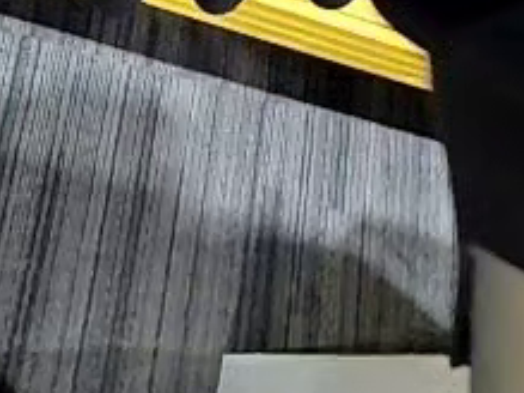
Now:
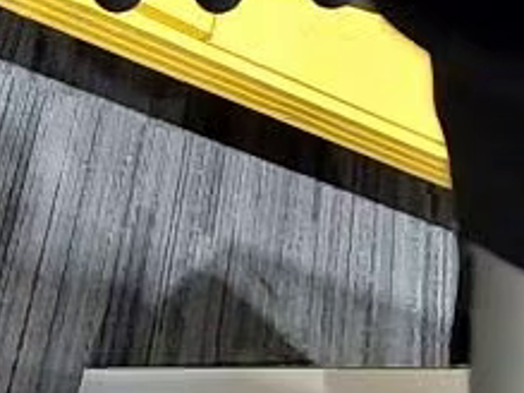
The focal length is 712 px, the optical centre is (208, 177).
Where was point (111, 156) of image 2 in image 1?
[232, 137]
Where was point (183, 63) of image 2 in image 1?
[300, 32]
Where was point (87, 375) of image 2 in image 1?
[226, 360]
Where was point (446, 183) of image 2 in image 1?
out of view
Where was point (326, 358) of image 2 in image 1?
hidden
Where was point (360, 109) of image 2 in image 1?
hidden
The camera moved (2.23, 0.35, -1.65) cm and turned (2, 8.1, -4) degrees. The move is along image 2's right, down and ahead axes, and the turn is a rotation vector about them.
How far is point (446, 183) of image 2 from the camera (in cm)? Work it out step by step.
Same point in image 1: out of view, so can't triangulate
Depth by eye ≈ 59.8 cm
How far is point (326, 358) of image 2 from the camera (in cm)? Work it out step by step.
Same point in image 1: hidden, so can't triangulate
Depth by eye ≈ 68.1 cm
